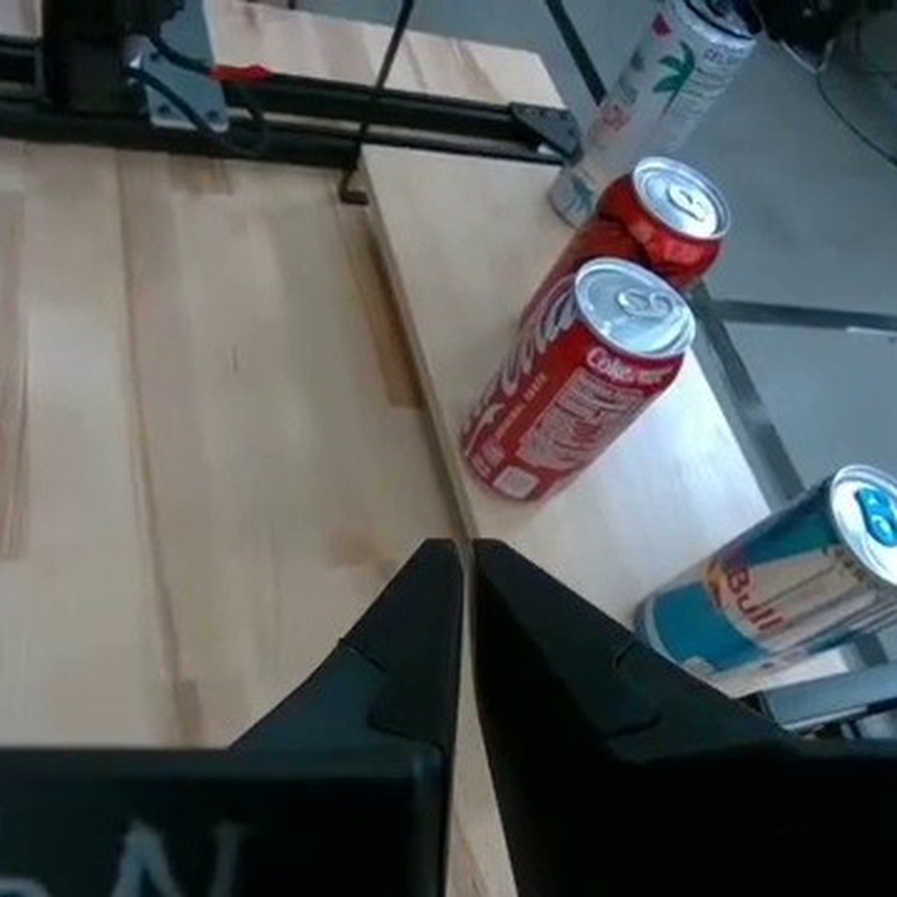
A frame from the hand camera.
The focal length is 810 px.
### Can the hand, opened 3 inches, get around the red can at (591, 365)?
yes

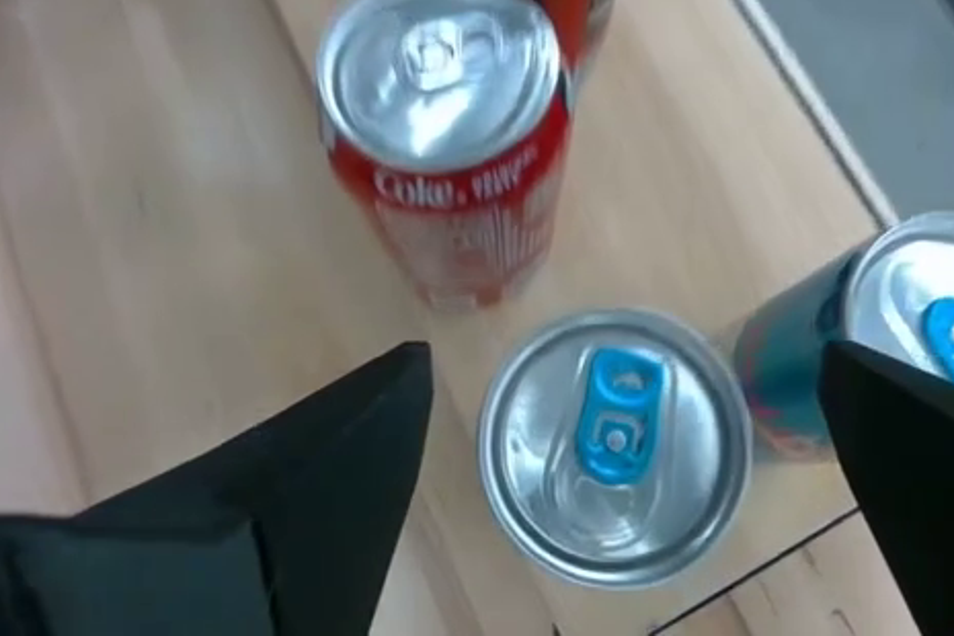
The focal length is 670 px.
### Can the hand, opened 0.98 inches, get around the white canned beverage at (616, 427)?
no

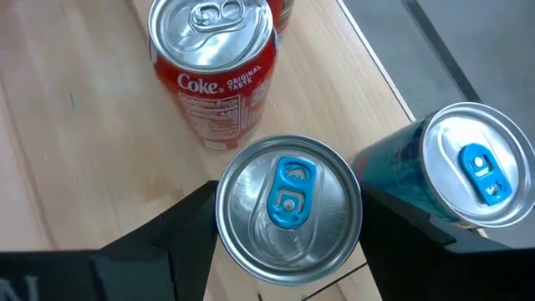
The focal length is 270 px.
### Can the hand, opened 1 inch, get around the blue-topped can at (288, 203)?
no

